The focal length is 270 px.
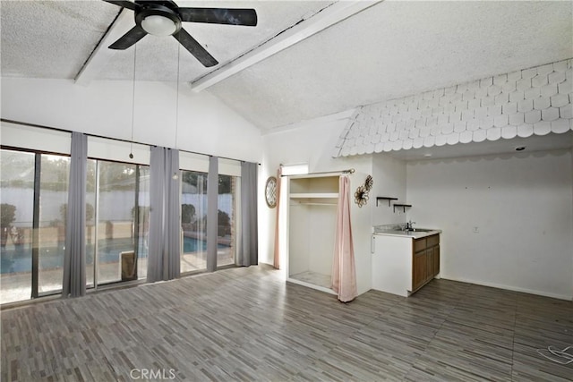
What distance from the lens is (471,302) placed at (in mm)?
4039

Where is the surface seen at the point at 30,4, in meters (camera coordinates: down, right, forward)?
(-1.66, -2.27, 2.36)

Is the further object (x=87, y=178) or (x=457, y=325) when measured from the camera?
(x=87, y=178)

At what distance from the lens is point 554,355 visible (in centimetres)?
265

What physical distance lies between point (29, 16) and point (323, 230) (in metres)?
4.99

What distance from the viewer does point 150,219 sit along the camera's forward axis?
4.74m

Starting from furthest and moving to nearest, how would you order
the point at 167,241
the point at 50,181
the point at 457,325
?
the point at 167,241, the point at 50,181, the point at 457,325

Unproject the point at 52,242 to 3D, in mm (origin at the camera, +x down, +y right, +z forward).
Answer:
(792, -3573, 4062)

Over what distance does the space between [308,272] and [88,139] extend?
4568mm

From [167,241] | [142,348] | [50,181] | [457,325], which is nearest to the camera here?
[142,348]

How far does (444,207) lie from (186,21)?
5407mm

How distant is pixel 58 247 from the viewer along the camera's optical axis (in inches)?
162

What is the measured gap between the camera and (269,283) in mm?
5000

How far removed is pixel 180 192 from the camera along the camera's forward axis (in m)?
5.32

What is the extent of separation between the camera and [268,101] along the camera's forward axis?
18.0 ft

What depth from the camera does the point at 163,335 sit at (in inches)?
119

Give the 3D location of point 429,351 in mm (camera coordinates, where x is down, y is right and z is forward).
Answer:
(1643, 1464, 2729)

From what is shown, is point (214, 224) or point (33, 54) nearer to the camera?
point (33, 54)

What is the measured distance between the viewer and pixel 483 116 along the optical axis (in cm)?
361

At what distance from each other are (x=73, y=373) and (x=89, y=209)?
278 cm

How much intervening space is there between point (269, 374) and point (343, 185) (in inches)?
109

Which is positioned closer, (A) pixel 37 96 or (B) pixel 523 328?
(B) pixel 523 328

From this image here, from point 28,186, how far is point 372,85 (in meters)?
5.43
